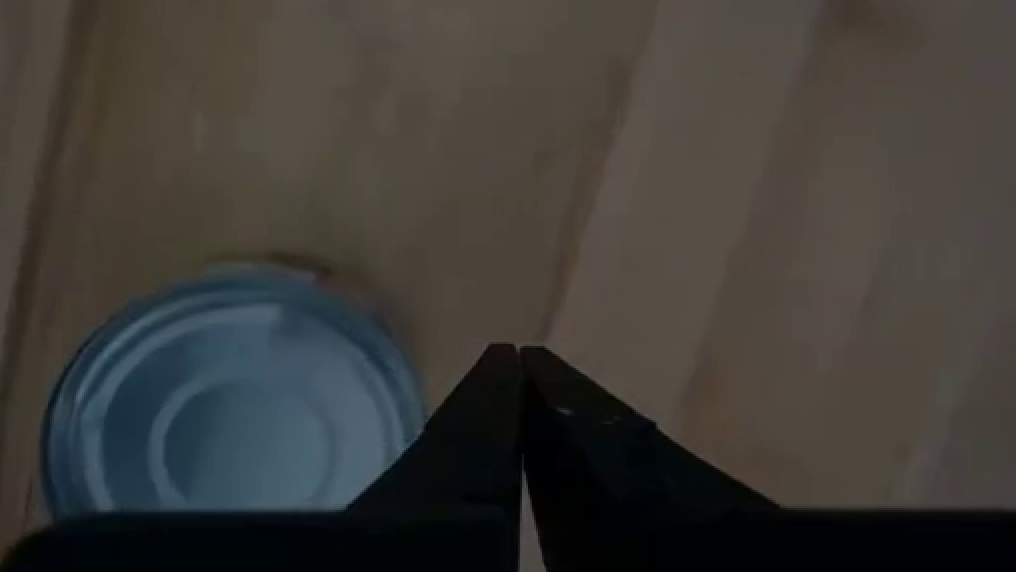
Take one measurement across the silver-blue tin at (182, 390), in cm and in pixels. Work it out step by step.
Real size ~ 9.1 cm
Opposite edges: (51, 396), (415, 382)
Size in the image = sqrt((415 - 51)**2 + (396 - 382)**2) = 364 px
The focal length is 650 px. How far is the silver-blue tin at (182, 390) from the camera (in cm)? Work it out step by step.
Distance = focal length * real size / size in the image = 650 * 9.1 / 364 = 16.2 cm
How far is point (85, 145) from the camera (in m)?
0.154
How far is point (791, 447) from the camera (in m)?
0.202
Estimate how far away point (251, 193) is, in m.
0.162
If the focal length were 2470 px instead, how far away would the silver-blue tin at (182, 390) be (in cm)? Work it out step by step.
Distance = focal length * real size / size in the image = 2470 * 9.1 / 364 = 61.8 cm
